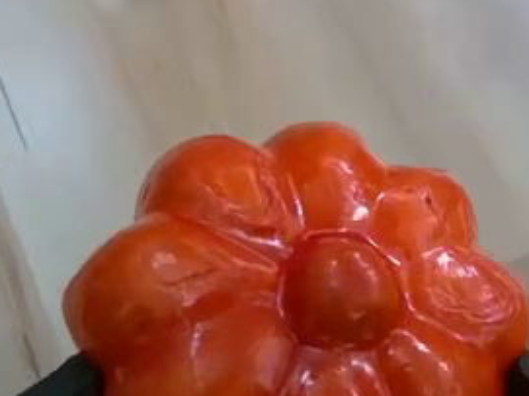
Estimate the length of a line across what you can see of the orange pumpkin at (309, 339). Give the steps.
True size ≈ 6.8 cm
Endpoints: (105, 395), (518, 283)
Size in pixels = sqrt((518 - 105)^2 + (395 - 283)^2) = 428 px
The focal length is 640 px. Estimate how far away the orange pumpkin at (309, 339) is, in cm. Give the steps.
Depth = focal length * true size / size in pixels = 640 * 6.8 / 428 = 10.2 cm
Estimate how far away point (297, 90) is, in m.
0.181
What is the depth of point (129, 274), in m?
0.096
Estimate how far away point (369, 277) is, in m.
0.095
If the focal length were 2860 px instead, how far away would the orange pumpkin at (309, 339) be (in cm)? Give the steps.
Depth = focal length * true size / size in pixels = 2860 * 6.8 / 428 = 45.4 cm
